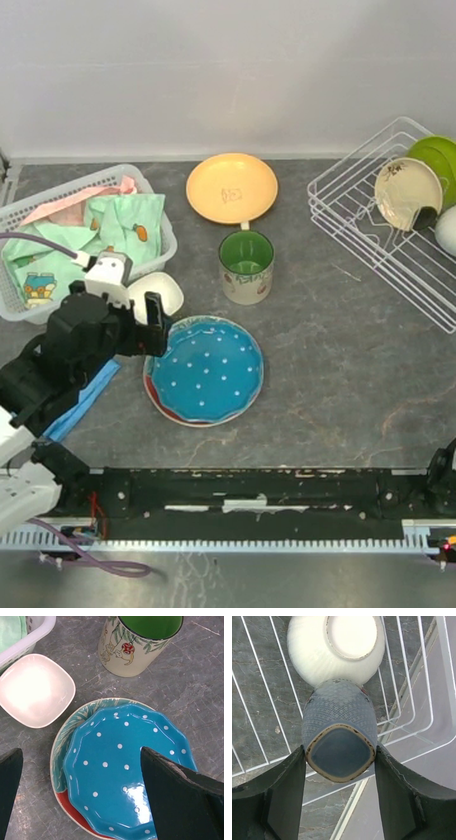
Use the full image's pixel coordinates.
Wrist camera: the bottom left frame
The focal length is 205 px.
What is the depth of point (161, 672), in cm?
38.9
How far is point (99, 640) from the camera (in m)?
0.359
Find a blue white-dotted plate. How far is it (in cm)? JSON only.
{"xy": [125, 764], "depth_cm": 30.9}
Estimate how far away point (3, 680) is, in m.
0.294
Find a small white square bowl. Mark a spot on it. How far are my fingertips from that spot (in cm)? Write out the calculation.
Where the fingertips would meet: pixel (80, 752), depth ≈ 14.9 cm
Small white square bowl: pixel (34, 690), depth ≈ 31.9 cm
Ahead = object depth − fingertip depth = 31.9 − 14.9 = 17.0 cm
Right of the fingertips ≈ -7.4 cm
Down from the fingertips ≈ -7.6 cm
Distance = √(ahead² + right² + down²) = √(17.0² + (-7.4)² + (-7.6)²) = 20.0 cm
